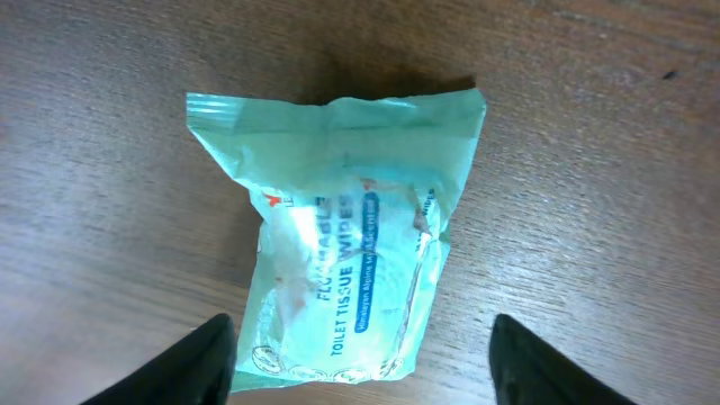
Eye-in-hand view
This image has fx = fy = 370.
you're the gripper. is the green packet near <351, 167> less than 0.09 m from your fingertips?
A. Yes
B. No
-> A
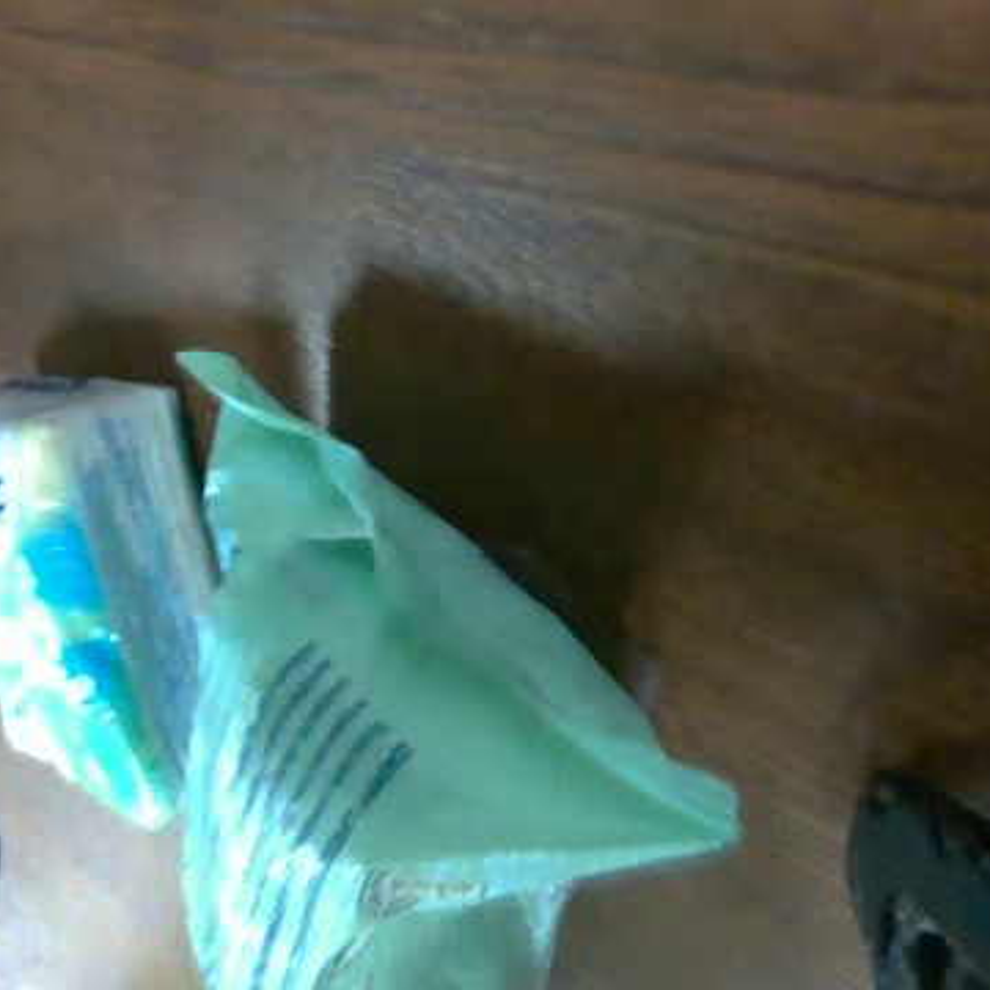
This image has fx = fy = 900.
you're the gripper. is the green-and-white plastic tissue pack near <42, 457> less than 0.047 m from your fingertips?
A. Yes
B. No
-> B
